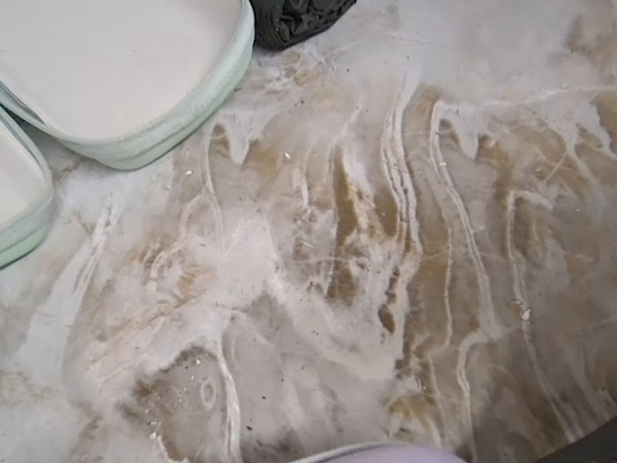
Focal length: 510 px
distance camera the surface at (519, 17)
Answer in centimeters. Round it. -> 28
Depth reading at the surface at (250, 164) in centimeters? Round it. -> 21
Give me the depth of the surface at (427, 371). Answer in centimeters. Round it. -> 17
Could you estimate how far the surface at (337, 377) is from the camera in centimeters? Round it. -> 16
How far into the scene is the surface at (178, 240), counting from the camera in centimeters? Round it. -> 18
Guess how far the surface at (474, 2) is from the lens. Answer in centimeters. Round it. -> 28
